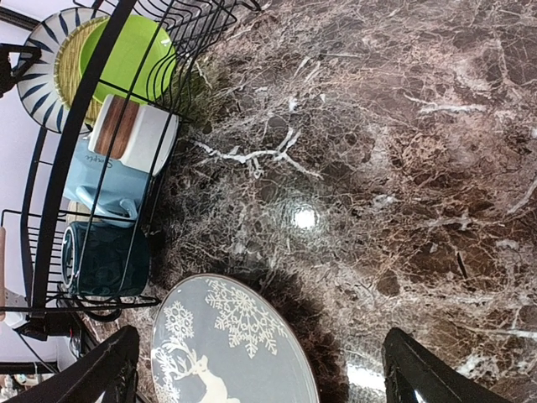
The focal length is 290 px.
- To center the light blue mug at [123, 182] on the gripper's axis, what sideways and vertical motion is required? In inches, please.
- Left: 6.3 inches and down: 1.0 inches.
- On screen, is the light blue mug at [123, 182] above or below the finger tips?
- Above.
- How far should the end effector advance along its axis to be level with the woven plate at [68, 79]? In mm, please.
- Roughly 314 millimeters.
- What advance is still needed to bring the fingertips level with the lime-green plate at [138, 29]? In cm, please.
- Roughly 37.1 centimeters.
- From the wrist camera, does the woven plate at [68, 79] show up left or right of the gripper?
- Left.
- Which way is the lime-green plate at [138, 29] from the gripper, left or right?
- Left.
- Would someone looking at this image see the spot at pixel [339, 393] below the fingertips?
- Yes.
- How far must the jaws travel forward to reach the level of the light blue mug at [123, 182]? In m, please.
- Roughly 0.226 meters.
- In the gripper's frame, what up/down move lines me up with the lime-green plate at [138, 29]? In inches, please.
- Up: 6.7 inches.
